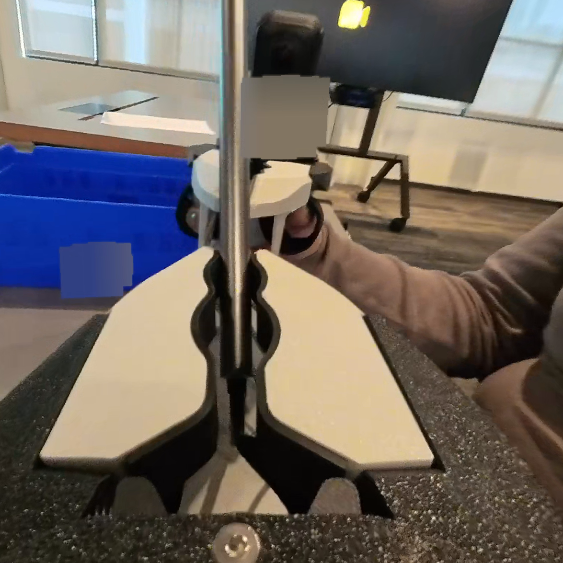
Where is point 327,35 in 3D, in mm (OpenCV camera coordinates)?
(268, -1575, 2539)

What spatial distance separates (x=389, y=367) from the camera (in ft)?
0.271

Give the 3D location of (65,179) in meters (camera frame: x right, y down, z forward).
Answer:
(-0.303, -0.140, 0.503)

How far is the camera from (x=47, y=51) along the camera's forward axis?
3.535 m

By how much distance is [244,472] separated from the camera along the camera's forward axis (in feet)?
0.812

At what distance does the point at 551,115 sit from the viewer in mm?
4258

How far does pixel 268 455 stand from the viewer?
0.073 metres

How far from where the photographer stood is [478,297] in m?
0.397

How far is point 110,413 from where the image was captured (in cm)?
6.7

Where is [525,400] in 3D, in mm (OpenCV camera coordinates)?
(178, 89, 312)

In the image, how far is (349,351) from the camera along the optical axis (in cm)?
8.6

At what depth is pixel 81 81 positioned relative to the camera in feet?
11.894

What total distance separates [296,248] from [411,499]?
23.4 centimetres
